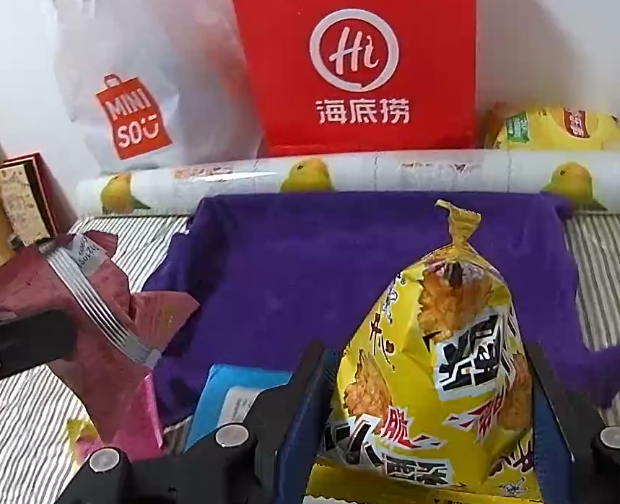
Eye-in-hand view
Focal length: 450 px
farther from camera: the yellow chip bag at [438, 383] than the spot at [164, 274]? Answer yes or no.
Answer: No.
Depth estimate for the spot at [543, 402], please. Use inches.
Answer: Around 3.2 inches.
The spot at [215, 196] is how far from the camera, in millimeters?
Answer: 451 millimeters.
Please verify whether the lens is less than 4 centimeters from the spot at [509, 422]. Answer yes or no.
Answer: No.
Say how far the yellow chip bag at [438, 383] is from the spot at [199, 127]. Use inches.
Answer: Around 17.2 inches.
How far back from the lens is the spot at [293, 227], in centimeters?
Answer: That's 43.1 centimeters.
